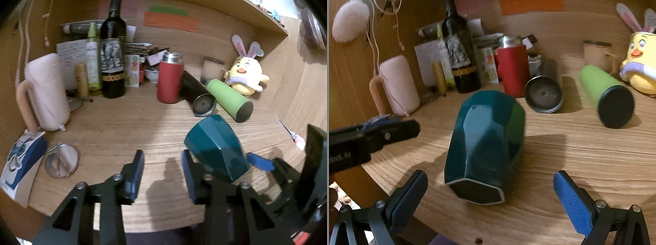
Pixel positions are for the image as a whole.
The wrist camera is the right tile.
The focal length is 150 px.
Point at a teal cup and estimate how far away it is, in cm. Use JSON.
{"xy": [485, 144], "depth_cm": 10.5}
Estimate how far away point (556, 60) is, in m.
0.410
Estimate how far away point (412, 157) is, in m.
0.195
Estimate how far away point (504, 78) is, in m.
0.296
